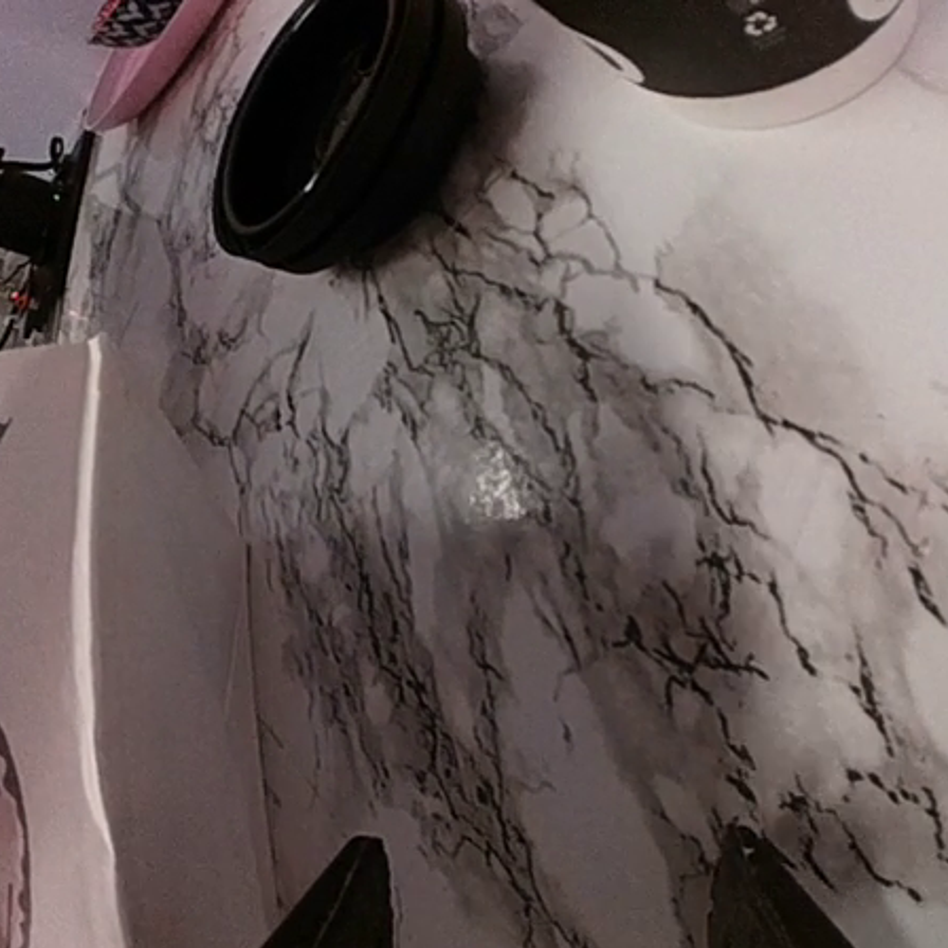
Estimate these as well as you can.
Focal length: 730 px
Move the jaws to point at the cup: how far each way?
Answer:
29 millimeters right, then 107 millimeters up
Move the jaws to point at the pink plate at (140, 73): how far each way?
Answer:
233 millimeters left, then 168 millimeters up
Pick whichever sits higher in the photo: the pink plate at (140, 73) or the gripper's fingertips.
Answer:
the pink plate at (140, 73)
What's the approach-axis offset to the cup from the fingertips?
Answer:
59 millimeters
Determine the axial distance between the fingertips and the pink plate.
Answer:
345 millimeters
